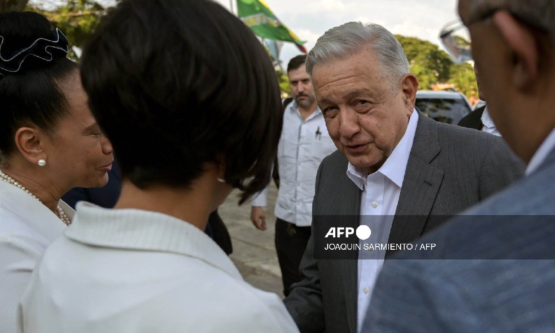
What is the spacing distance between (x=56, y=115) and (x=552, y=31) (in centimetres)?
166

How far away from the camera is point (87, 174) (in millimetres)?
2008

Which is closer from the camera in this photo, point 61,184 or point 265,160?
point 265,160

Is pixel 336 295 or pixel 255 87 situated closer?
pixel 255 87

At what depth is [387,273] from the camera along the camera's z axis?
68 cm

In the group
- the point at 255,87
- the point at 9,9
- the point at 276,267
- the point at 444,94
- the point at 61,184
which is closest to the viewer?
the point at 255,87

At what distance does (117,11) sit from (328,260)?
4.60ft

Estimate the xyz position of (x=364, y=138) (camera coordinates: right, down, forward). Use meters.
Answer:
(0.35, -0.11, 2.18)

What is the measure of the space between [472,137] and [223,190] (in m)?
1.31

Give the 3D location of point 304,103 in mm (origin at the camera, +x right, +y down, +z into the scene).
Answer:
(262, -621, 5324)

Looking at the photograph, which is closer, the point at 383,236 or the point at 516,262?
the point at 516,262

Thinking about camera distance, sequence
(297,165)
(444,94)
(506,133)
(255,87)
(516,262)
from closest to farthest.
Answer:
1. (516,262)
2. (506,133)
3. (255,87)
4. (297,165)
5. (444,94)

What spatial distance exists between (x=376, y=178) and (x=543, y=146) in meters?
1.50

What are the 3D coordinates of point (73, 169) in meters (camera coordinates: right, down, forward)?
(-0.74, 0.01, 1.96)

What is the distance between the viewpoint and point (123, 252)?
95 centimetres

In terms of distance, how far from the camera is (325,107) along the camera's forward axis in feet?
7.41

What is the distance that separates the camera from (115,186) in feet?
8.51

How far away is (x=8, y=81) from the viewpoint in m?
1.83

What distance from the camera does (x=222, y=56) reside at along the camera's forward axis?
968 mm

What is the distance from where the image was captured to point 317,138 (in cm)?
511

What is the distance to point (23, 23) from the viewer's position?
1.90 metres

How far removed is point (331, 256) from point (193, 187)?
4.01ft

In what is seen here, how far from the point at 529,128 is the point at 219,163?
0.56 m
